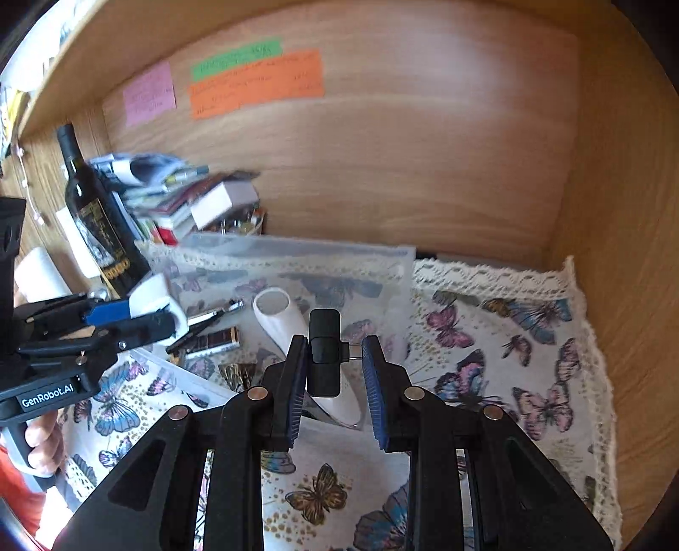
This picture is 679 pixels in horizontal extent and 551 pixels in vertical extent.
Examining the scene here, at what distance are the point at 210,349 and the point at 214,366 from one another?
0.67 inches

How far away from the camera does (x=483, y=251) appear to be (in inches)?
12.83

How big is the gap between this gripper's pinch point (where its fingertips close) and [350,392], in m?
0.071

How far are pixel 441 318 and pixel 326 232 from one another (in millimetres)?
209

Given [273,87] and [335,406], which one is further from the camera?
[273,87]

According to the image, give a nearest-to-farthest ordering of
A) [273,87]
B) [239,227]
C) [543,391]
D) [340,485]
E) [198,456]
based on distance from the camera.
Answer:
[198,456]
[340,485]
[543,391]
[273,87]
[239,227]

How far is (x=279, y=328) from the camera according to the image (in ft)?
0.702

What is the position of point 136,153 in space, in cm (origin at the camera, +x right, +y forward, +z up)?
(-37.6, 35.0, 24.5)

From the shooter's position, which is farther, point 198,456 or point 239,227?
point 239,227

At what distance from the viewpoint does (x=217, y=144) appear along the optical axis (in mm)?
321

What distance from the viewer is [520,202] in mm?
261

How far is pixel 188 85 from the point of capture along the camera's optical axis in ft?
0.840

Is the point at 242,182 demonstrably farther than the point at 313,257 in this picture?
Yes

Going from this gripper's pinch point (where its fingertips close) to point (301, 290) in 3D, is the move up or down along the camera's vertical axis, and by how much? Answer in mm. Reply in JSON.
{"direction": "up", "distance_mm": 26}

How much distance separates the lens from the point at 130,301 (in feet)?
0.450

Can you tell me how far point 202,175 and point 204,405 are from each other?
0.316 m

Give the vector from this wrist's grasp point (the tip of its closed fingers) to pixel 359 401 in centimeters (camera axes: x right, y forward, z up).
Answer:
(2.0, 6.3, -5.9)

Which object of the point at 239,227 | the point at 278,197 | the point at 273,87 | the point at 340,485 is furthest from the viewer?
the point at 278,197

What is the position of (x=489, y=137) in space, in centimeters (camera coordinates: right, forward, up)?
(17.9, 22.7, 16.4)

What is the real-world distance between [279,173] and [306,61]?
161 millimetres

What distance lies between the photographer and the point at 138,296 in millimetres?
137

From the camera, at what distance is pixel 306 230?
15.15 inches

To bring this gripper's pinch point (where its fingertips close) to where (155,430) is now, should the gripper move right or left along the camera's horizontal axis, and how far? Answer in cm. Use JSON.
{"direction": "left", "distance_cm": 5.3}

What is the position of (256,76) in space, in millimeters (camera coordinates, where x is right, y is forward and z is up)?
(-96, 242, 256)

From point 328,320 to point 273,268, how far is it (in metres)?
0.203

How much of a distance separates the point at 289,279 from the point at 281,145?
6.97 inches

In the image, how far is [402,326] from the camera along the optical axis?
9.68 inches
